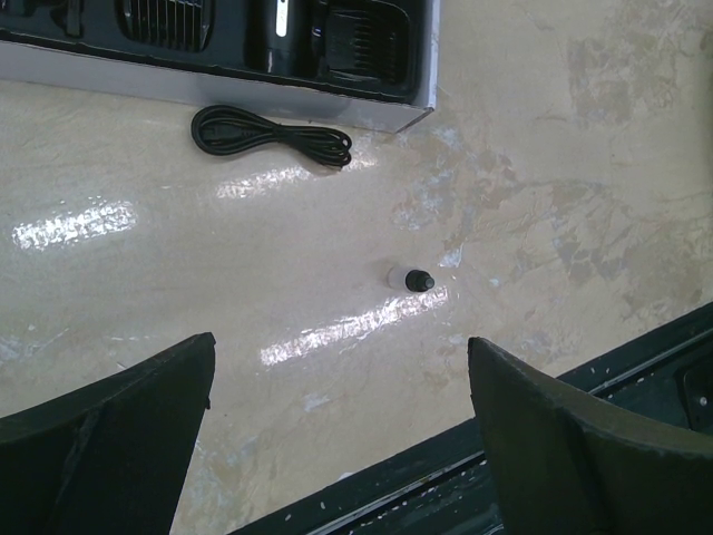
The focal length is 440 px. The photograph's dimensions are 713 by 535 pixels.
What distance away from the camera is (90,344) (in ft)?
0.928

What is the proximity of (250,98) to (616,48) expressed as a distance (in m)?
0.357

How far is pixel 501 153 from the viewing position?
1.237 feet

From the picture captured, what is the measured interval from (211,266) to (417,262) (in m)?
0.159

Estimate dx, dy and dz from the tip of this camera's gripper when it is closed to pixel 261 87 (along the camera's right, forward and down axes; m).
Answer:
(-0.054, 0.116, -0.136)

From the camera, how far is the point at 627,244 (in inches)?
16.90

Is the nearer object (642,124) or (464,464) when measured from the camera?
(464,464)

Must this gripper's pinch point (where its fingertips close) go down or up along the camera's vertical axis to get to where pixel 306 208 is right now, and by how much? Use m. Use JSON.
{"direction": "up", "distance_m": 0.071}

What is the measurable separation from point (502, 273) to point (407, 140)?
14.3 centimetres

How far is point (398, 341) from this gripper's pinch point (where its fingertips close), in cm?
21.2

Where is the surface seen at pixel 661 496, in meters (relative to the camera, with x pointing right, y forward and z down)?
(0.038, 0.055, 0.029)

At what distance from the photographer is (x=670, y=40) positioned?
43.4 centimetres

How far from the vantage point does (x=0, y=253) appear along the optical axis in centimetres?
26.5

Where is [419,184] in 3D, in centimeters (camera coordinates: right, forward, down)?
(4.5, 35.3, -7.0)

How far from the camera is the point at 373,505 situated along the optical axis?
354 mm

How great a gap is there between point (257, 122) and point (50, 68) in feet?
0.392

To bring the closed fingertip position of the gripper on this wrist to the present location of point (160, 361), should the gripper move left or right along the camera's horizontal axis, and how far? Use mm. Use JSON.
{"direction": "left", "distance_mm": 45}

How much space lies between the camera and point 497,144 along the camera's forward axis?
375 mm

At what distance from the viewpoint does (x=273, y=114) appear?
1.018 feet

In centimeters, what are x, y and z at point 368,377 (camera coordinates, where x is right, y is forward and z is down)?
(0.4, 34.7, 8.5)

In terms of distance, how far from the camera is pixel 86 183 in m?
0.278

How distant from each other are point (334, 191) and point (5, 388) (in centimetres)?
25.1

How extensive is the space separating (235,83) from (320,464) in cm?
27.8

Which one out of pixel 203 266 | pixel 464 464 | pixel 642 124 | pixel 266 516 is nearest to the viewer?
pixel 203 266

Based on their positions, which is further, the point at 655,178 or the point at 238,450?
the point at 655,178

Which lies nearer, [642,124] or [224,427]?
[224,427]

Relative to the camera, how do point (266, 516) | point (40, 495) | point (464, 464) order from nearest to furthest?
point (40, 495), point (266, 516), point (464, 464)
